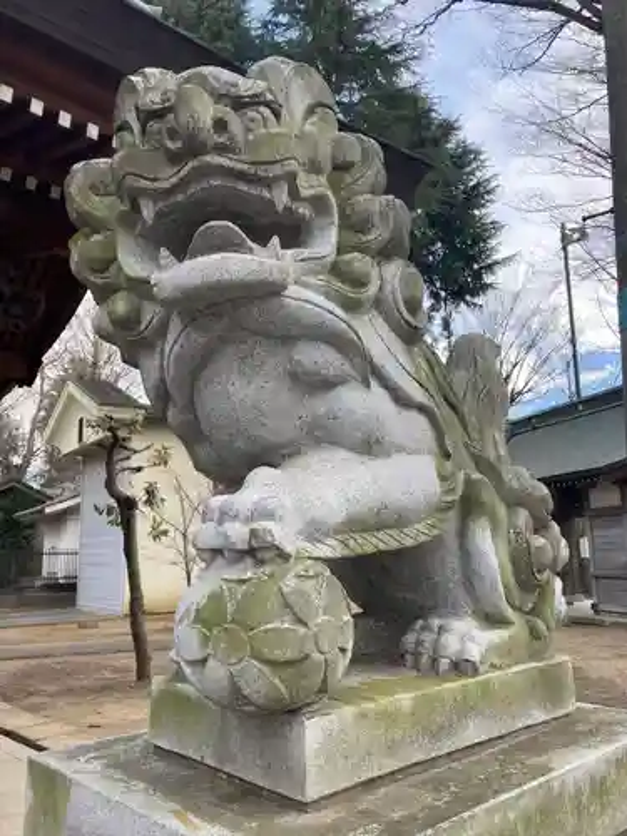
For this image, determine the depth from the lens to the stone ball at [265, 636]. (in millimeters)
1717 mm.

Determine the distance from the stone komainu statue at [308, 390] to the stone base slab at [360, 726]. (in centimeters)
56.7 cm.

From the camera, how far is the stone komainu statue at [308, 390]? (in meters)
2.056 m.

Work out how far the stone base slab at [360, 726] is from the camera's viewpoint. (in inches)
72.7 in.

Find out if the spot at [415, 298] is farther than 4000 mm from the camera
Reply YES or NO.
NO.

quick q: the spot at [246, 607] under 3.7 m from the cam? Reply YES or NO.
YES.

